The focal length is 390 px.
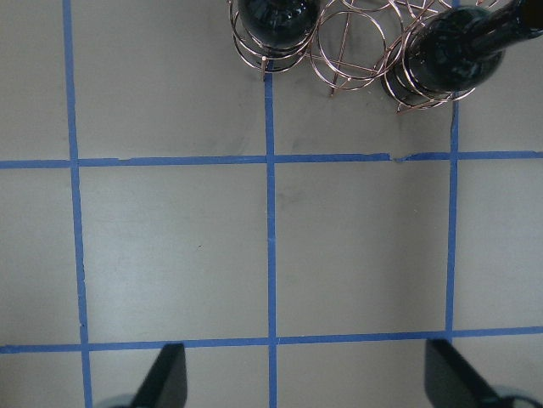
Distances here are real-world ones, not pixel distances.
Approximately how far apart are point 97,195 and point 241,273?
0.206 meters

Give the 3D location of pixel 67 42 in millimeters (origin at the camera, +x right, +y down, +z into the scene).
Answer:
(-253, -193, 472)

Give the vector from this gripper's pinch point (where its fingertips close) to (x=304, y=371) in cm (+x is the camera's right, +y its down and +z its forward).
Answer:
(2.6, 16.6, 36.4)

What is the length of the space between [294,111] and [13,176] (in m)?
0.359

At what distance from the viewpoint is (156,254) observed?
501 mm

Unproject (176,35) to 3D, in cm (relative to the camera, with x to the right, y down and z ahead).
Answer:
(-12.2, -20.2, 47.6)

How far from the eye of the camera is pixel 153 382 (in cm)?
11.5

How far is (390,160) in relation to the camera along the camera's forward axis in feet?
1.644

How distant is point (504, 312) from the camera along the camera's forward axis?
0.528 m

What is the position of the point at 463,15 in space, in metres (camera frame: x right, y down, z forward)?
(0.154, -0.153, 0.321)

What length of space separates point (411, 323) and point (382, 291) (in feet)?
0.201

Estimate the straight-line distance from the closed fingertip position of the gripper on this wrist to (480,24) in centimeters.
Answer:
27.4

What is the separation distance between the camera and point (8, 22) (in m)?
0.467

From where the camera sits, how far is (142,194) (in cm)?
49.3

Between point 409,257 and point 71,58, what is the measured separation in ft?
1.611

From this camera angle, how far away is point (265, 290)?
0.511 metres

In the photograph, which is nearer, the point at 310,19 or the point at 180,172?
the point at 310,19

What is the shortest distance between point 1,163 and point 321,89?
0.408 meters

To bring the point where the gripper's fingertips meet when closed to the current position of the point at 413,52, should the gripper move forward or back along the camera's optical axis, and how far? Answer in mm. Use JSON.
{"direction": "forward", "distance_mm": 207}

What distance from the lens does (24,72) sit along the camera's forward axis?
0.473m

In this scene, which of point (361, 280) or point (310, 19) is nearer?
point (310, 19)

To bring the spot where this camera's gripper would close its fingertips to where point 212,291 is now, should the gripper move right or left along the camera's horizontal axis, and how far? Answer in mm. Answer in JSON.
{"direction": "left", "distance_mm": 94}

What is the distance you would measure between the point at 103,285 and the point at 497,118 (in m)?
0.549

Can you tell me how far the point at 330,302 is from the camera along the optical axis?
516mm

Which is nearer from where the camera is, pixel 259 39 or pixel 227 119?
pixel 259 39
